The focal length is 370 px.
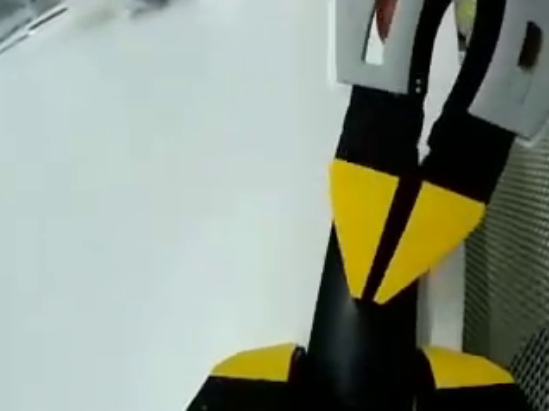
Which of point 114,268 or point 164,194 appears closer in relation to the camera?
point 114,268

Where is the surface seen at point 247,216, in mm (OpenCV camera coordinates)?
(-14, 6, 186)

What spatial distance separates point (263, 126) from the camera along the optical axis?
0.234 meters

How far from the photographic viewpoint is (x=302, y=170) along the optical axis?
0.200 meters

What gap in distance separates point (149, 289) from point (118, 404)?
0.058m

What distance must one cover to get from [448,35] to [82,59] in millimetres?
446

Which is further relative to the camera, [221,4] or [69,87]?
[221,4]

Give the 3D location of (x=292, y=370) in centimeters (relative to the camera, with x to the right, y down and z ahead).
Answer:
(0.3, 4.4, 9.2)

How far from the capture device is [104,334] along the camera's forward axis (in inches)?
6.08

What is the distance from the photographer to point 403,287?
12.1 cm

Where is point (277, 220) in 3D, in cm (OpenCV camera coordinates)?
(0.1, 0.7, 18.0)

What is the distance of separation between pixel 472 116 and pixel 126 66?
36.5cm

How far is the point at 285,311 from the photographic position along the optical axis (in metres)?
0.147

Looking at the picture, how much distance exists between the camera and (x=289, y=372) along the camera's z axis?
9.1 centimetres

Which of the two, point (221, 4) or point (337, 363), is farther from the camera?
point (221, 4)

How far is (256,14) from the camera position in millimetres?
390

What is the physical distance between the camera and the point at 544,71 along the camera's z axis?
0.076 metres

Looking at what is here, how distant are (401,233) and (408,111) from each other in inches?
1.49

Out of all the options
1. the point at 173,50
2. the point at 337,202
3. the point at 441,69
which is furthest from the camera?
the point at 173,50

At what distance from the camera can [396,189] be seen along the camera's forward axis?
102 mm

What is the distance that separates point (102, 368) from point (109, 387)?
10 mm

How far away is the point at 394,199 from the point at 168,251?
0.397ft

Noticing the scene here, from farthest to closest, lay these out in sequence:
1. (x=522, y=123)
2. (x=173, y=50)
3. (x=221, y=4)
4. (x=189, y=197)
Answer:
(x=221, y=4)
(x=173, y=50)
(x=189, y=197)
(x=522, y=123)
